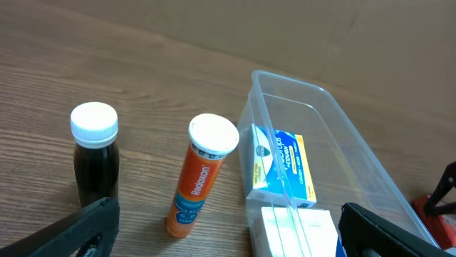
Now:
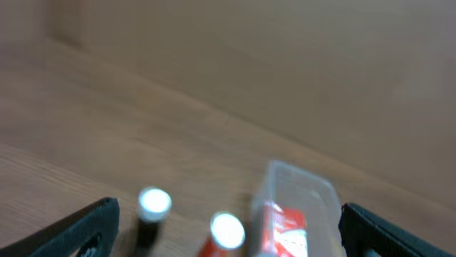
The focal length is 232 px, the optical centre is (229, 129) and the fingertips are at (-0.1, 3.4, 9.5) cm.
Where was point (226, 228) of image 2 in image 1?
[211, 128]
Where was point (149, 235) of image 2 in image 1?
[98, 167]
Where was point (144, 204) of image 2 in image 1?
[76, 122]
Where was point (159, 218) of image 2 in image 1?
[105, 142]
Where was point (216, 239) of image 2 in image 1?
[200, 147]
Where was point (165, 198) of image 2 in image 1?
[111, 112]
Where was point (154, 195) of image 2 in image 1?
[90, 109]
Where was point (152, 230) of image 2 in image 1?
[99, 161]
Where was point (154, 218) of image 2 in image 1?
[97, 140]
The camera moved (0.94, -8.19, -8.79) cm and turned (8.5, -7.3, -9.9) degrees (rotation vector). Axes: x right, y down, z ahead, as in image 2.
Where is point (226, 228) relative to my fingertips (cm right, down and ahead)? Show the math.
In image 1: (211, 128)
Lens distortion: small
With the camera's turn undone = (211, 128) rotated by (-8.5, 7.3, 9.9) degrees = (238, 162)
Shift in y = 162 - 228 = -66 px
Pixels from centre = 162 - 129 = 33 px
Depth = (focal length · move down - pixels from centre · move ahead) / shift = (232 · (-8.19) - 33 · (-8.79)) / (-66) = (-1900.08 - (-290.07)) / (-66) = -1610.01 / (-66) = 24.4 cm
Right of the camera = (x - centre x) · depth / focal length = (226 - 229) · 24.4 / 232 = -0.3 cm
Down from the camera = (y - centre y) · depth / focal length = (228 - 129) · 24.4 / 232 = 10.4 cm
From the fingertips = (right, down, depth) - fingertips = (-0.3, 10.4, 24.4) - (-0.1, 3.4, 9.5) = (-0.2, 7.0, 14.9) cm
Would closing now pinch that exact spot? no
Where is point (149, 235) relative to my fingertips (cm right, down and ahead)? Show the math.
In image 1: (98, 167)
Lens distortion: small
With the camera's turn undone = (98, 167) rotated by (-8.5, 7.3, 9.9) degrees = (124, 180)
Shift in y = 180 - 235 = -55 px
Pixels from centre = 180 - 129 = 51 px
Depth = (focal length · move down - pixels from centre · move ahead) / shift = (232 · (-8.19) - 51 · (-8.79)) / (-55) = (-1900.08 - (-448.29)) / (-55) = -1451.79 / (-55) = 26.4 cm
Right of the camera = (x - centre x) · depth / focal length = (149 - 229) · 26.4 / 232 = -9.1 cm
Down from the camera = (y - centre y) · depth / focal length = (235 - 129) · 26.4 / 232 = 12.1 cm
From the fingertips = (right, down, depth) - fingertips = (-9.1, 12.1, 26.4) - (-0.1, 3.4, 9.5) = (-9.0, 8.7, 16.9) cm
Would closing now pinch that exact spot? no
